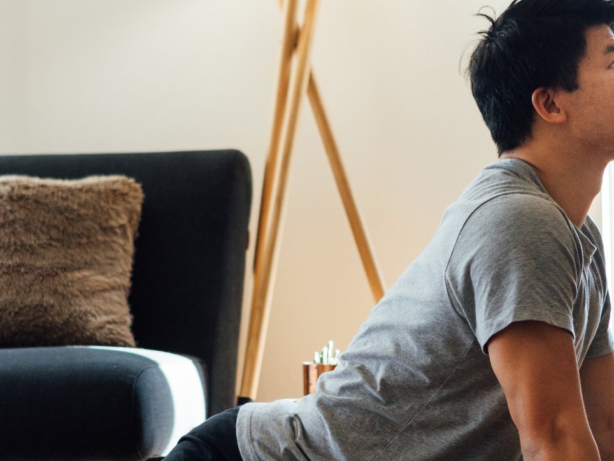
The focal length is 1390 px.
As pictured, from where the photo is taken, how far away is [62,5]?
11.8 feet

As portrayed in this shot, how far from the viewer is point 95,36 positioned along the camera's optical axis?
11.8 feet

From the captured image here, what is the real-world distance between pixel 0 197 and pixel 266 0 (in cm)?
90

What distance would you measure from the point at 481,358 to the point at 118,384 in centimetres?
81

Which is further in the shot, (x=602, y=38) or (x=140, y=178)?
(x=140, y=178)

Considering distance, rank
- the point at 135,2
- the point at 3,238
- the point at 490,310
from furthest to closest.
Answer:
the point at 135,2, the point at 3,238, the point at 490,310

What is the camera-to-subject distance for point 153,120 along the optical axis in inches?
140

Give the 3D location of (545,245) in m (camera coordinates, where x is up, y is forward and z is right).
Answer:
(-0.02, 1.71, 0.29)

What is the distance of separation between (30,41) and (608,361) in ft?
6.78

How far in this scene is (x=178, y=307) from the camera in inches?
120

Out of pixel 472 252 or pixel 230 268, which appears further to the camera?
pixel 230 268

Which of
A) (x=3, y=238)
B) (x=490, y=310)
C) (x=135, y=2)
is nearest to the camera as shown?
(x=490, y=310)

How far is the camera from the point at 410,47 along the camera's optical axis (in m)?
3.42

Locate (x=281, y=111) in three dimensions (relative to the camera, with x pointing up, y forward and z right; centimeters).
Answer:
(27, 316, -6)

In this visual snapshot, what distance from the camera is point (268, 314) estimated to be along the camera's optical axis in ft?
10.8

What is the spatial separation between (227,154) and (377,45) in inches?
20.6

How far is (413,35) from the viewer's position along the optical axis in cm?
342

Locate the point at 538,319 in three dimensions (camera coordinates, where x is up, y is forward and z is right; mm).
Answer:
(-105, 1648, 274)

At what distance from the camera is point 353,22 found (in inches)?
136

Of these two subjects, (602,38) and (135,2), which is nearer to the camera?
(602,38)

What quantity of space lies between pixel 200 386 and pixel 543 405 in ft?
4.26

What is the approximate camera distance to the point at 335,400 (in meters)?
1.85

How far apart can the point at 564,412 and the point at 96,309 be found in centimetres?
147
